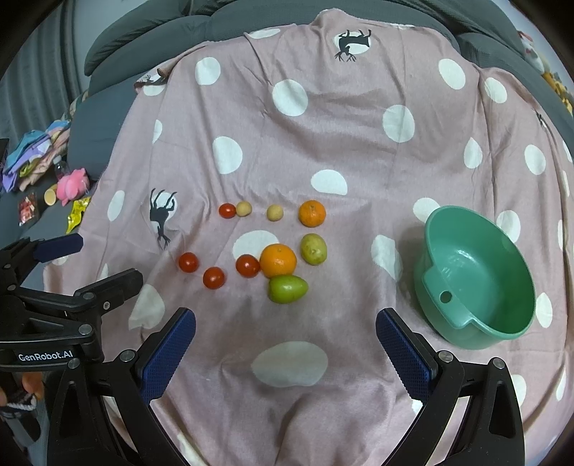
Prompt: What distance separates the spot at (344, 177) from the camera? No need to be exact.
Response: The camera's distance to the spot at (344, 177) comes out to 39 centimeters.

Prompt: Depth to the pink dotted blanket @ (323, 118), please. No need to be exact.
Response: The pink dotted blanket @ (323, 118) has a depth from the camera of 34 centimeters.

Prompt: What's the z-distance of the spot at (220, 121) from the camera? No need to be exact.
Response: The spot at (220, 121) sits 36 centimeters from the camera.

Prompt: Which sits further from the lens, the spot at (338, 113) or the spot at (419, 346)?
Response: In terms of distance to the camera, between the spot at (419, 346) and the spot at (338, 113) the larger belongs to the spot at (338, 113).

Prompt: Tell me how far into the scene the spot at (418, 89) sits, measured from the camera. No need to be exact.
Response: The z-distance from the camera to the spot at (418, 89) is 27 centimeters.

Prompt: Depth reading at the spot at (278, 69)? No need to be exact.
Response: From the lens, the spot at (278, 69) is about 30 centimeters away.

